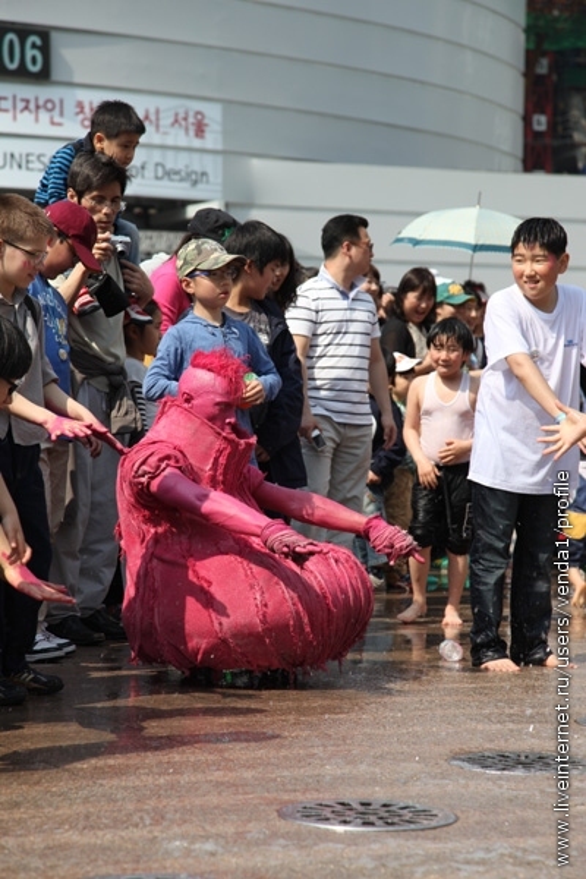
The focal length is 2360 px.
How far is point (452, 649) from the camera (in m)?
10.792
